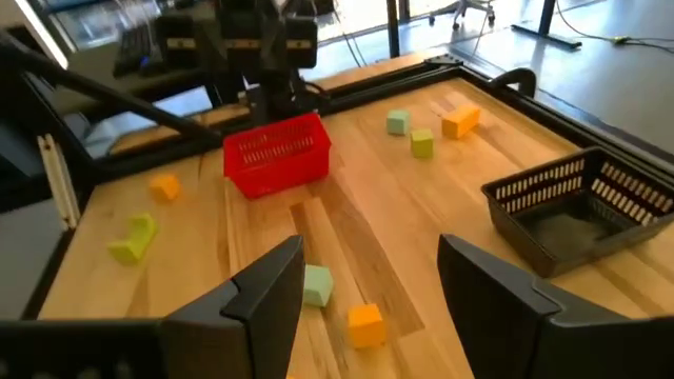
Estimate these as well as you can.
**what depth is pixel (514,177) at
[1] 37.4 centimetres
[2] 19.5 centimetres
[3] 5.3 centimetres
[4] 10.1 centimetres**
1

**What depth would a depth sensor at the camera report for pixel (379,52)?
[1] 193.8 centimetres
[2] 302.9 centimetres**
2

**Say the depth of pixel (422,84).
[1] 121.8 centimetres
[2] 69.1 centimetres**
2

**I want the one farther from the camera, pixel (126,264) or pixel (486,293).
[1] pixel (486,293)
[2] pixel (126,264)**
2

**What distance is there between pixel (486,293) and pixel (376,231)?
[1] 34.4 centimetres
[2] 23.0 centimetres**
1

